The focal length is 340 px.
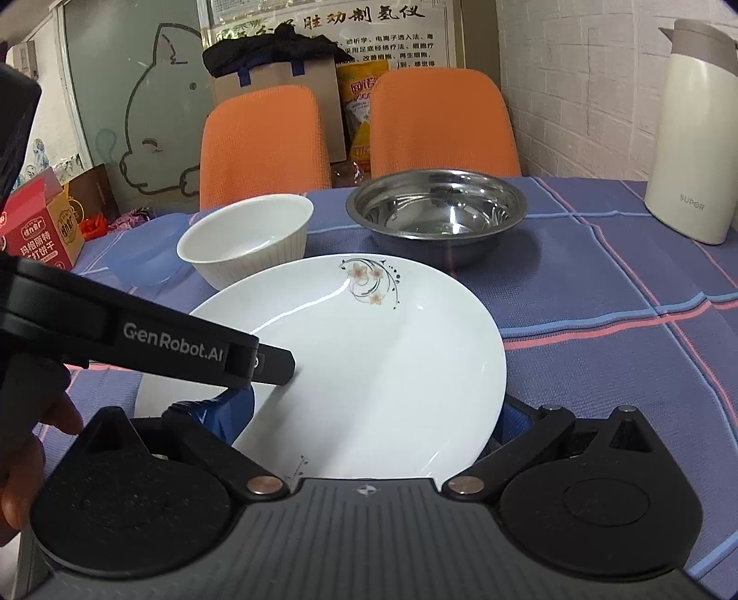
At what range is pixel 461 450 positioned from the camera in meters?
0.108

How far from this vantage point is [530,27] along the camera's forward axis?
2.190 feet

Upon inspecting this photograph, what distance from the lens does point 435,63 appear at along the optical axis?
39.44 inches

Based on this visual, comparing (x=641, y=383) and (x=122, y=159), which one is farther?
(x=122, y=159)

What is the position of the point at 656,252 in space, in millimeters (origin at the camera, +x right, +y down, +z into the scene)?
(270, -47, 239)

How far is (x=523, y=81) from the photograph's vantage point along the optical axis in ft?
2.732

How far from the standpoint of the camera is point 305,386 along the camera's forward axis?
15.7cm

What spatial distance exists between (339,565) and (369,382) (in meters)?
0.116

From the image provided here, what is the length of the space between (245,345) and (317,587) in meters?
0.087

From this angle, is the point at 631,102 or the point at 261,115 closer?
the point at 631,102

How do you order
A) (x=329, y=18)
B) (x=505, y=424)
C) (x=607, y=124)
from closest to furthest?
(x=505, y=424) < (x=607, y=124) < (x=329, y=18)

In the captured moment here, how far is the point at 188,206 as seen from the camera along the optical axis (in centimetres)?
138.1

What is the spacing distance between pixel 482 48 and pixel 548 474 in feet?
4.411

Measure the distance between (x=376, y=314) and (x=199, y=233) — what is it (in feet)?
0.611

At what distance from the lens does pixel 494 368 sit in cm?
12.1

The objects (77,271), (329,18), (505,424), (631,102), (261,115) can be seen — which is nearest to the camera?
(505,424)

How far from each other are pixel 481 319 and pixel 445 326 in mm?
20

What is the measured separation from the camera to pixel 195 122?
1148mm

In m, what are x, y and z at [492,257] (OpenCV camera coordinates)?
(0.096, -0.035, 0.257)

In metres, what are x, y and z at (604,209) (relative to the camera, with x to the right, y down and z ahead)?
(0.263, -0.104, 0.312)

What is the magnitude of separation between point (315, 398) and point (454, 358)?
0.065 m

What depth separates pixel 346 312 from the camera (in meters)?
0.185

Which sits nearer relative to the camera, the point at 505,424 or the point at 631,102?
the point at 505,424
